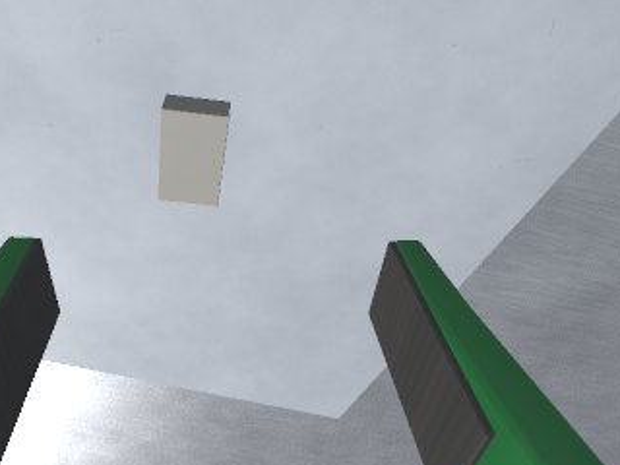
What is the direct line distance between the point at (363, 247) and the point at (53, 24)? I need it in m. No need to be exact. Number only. 0.20
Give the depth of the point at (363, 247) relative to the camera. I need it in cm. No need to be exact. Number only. 27
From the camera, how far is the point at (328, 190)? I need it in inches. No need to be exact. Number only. 10
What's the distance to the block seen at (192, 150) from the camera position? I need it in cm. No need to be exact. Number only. 20
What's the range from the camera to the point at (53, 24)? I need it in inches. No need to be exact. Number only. 6
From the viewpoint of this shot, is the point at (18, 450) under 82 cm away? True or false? true
